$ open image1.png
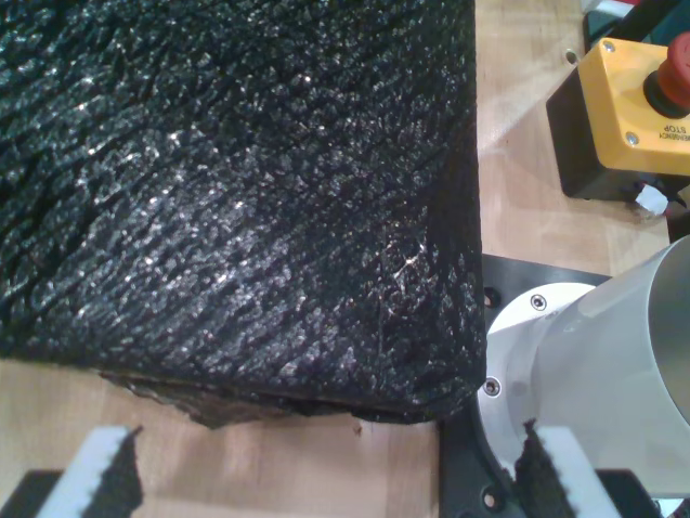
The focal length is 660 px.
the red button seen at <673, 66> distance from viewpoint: 32.3 centimetres
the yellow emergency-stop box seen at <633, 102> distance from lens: 34.6 centimetres
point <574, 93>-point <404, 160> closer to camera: Point <404, 160>
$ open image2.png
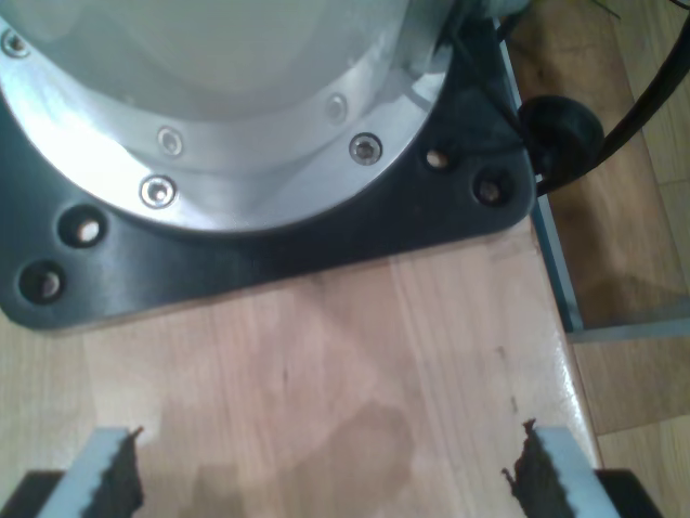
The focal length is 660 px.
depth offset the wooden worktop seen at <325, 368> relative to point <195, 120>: 7.5 centimetres
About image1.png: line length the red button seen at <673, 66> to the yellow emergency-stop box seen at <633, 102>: 2.8 centimetres
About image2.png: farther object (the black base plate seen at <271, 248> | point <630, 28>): Point <630, 28>
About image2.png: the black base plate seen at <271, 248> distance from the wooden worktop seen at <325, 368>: 3.9 centimetres
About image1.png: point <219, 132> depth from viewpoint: 23.9 centimetres
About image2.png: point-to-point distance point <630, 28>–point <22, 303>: 104.6 centimetres
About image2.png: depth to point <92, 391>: 17.6 centimetres
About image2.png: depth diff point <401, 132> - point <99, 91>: 7.0 centimetres
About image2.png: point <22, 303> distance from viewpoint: 17.2 centimetres
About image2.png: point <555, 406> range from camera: 18.3 centimetres
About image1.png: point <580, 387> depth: 25.9 centimetres
